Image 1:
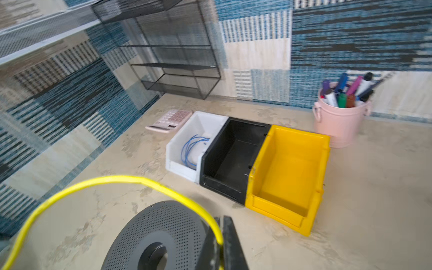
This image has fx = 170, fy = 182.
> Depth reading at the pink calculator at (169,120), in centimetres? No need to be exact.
Approximately 64 cm
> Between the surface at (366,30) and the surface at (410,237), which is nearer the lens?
The surface at (410,237)
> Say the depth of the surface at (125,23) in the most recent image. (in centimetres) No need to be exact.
Approximately 70 cm
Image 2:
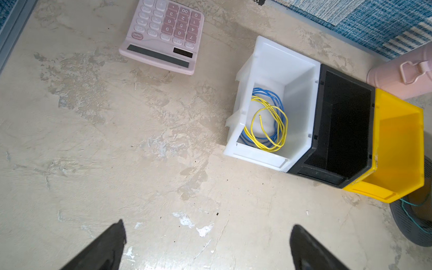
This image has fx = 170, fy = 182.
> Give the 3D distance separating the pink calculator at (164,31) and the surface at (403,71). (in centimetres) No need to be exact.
Approximately 48 cm
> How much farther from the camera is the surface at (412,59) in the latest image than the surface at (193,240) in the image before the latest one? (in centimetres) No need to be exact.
7 cm
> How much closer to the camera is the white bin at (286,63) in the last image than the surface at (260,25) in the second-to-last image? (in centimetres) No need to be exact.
15 cm
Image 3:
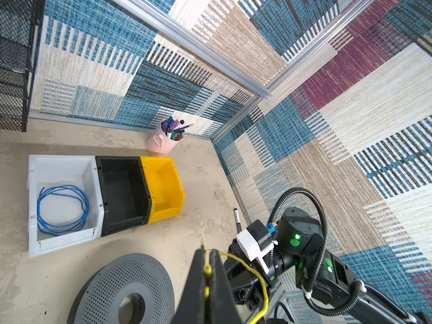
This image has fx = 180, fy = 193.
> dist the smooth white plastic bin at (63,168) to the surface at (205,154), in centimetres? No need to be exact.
Approximately 60 cm
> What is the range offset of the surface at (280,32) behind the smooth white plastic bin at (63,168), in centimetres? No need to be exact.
Approximately 20 cm
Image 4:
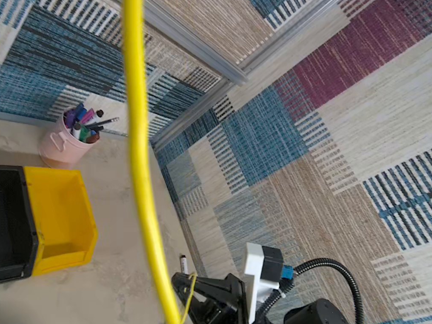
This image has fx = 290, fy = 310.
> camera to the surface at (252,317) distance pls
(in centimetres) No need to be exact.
Approximately 36 cm
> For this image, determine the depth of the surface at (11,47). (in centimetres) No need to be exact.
Approximately 51 cm
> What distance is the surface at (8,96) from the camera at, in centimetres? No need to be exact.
Approximately 59 cm
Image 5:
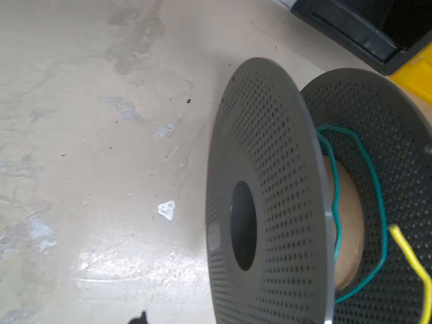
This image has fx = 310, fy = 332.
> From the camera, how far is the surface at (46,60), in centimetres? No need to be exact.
Approximately 26 cm
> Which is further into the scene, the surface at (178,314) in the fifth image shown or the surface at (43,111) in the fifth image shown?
The surface at (178,314) in the fifth image shown
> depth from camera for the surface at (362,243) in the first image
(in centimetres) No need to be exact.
Approximately 28 cm
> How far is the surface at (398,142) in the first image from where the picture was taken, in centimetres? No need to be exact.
Approximately 37 cm
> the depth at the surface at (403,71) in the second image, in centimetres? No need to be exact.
Approximately 38 cm
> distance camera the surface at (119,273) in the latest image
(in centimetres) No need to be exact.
Approximately 29 cm
